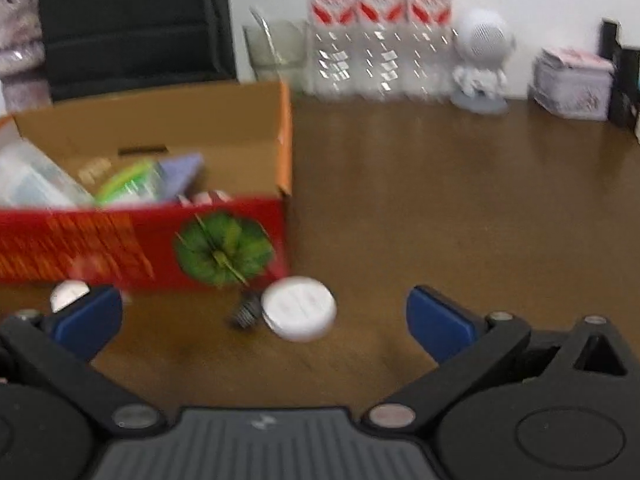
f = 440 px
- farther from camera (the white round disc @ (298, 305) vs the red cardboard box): the red cardboard box
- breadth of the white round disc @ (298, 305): 4.2 cm
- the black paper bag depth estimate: 50.7 cm
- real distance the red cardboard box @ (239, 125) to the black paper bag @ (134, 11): 21.6 cm
